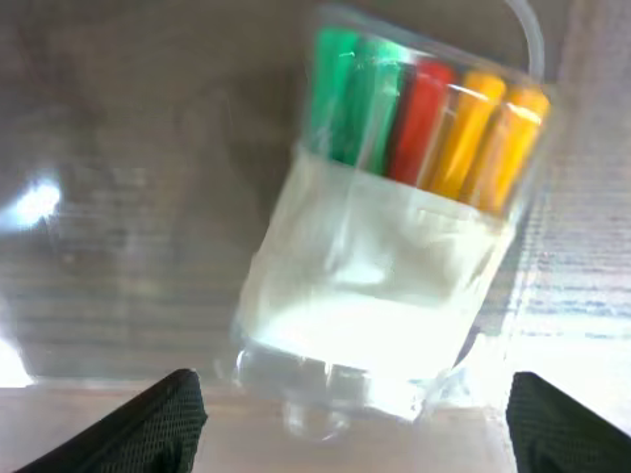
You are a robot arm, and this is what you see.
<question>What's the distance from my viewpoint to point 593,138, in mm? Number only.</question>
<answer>129</answer>
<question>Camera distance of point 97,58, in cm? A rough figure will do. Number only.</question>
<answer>13</answer>
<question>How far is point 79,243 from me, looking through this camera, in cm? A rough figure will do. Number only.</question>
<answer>16</answer>
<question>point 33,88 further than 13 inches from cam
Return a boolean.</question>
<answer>false</answer>
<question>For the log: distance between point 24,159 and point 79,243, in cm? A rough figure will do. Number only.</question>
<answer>3</answer>
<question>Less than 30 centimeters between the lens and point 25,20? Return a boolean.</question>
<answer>true</answer>
